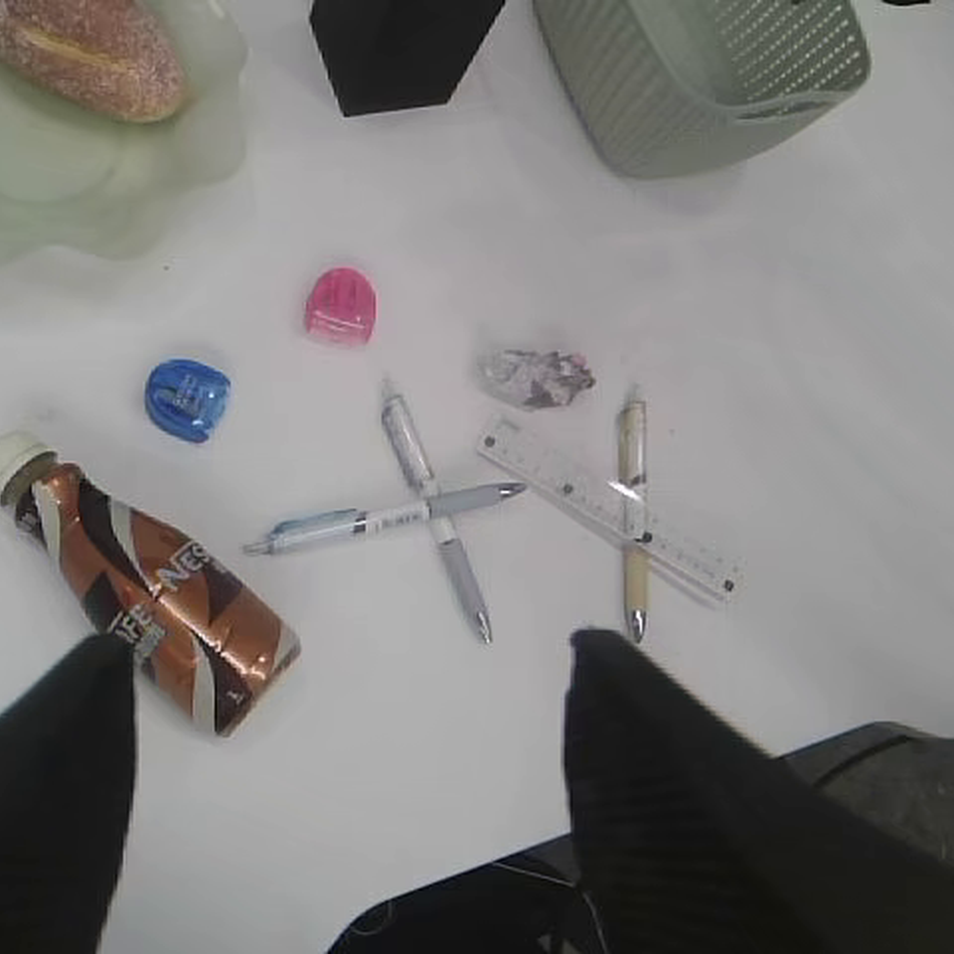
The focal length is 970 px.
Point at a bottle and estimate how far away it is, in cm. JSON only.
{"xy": [207, 640], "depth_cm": 41.1}
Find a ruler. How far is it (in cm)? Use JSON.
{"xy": [593, 497], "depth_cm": 54.4}
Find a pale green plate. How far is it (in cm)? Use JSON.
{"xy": [4, 169], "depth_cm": 51.5}
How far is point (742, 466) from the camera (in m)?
0.580
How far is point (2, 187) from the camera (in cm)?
51.1
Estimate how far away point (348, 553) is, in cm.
50.1
